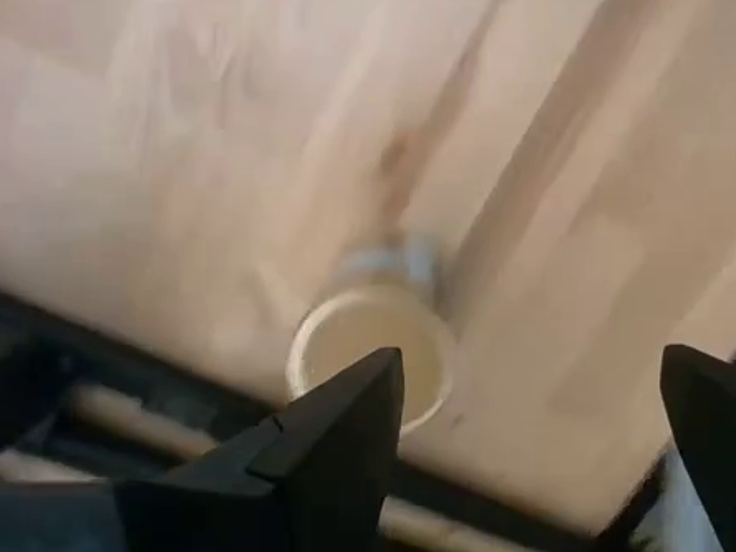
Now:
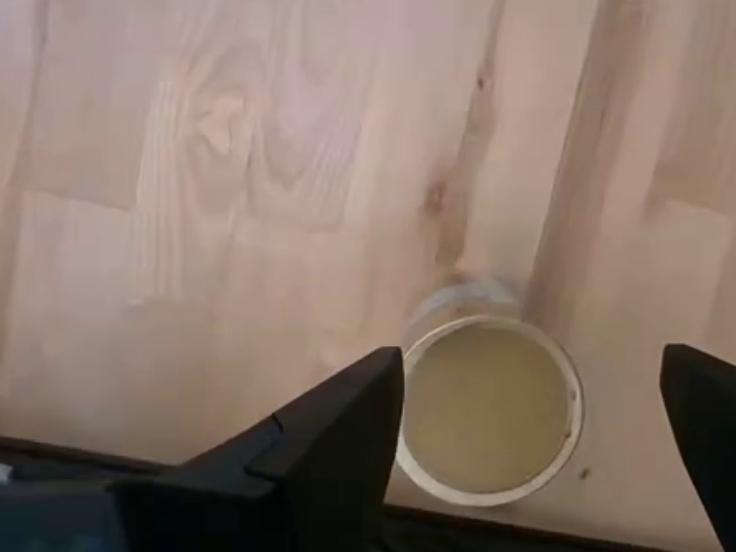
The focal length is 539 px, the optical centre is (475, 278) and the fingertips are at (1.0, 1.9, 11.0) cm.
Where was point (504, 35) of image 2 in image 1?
[497, 24]
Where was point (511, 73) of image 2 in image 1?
[493, 61]
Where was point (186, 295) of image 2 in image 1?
[138, 178]
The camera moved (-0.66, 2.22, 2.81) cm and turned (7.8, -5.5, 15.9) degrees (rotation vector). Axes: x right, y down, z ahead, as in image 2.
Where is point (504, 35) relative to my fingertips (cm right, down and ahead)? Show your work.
Same point in image 1: (497, 24)
Lens distortion: small
With the camera's turn undone = (497, 24) rotated by (-7.8, 5.5, -15.9) degrees = (489, 104)
Parallax in y = 104 - 35 = 69 px
Pixels from centre = 104 - 278 = -174 px
Depth = (focal length * move down - pixels from centre * move ahead) / parallax = (539 * 2.22 - (-174) * 2.81) / 69 = (1196.58 - (-488.94)) / 69 = 1685.52 / 69 = 24.4 cm
Right of the camera = (x - centre x) * depth / focal length = (504 - 475) * 24.4 / 539 = 1.3 cm
Down from the camera = (y - centre y) * depth / focal length = (35 - 278) * 24.4 / 539 = -11.0 cm
From the fingertips = (right, down, depth) - fingertips = (1.3, -11.0, 24.4) - (1.0, 1.9, 11.0) = (0.3, -12.9, 13.4) cm
Is that point where the fingertips would close? no
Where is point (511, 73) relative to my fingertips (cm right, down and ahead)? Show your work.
Same point in image 1: (493, 61)
Lens distortion: small
With the camera's turn undone = (493, 61) rotated by (-7.8, 5.5, -15.9) degrees = (495, 137)
Parallax in y = 137 - 73 = 64 px
Pixels from centre = 137 - 278 = -141 px
Depth = (focal length * move down - pixels from centre * move ahead) / parallax = (539 * 2.22 - (-141) * 2.81) / 64 = (1196.58 - (-396.21)) / 64 = 1592.79 / 64 = 24.9 cm
Right of the camera = (x - centre x) * depth / focal length = (511 - 475) * 24.9 / 539 = 1.7 cm
Down from the camera = (y - centre y) * depth / focal length = (73 - 278) * 24.9 / 539 = -9.5 cm
From the fingertips = (right, down, depth) - fingertips = (1.7, -9.5, 24.9) - (1.0, 1.9, 11.0) = (0.7, -11.4, 13.9) cm
Is that point where the fingertips would close? no
